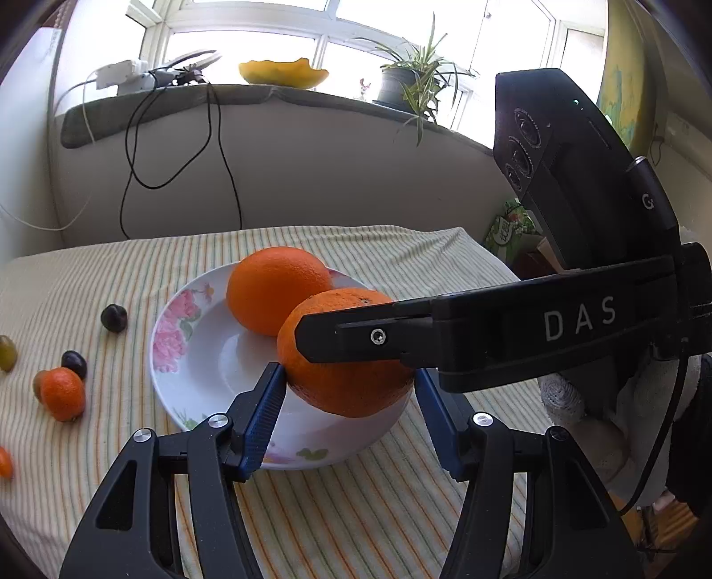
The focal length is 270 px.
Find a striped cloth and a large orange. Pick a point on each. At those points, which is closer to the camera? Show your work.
Striped cloth: at (379, 513), depth ≈ 12.1 cm
Large orange: at (273, 280), depth ≈ 17.2 cm
Comparison: 12.1 < 17.2
Closer: striped cloth
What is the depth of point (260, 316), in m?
0.17
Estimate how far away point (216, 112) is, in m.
0.34
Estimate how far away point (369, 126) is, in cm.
47.1
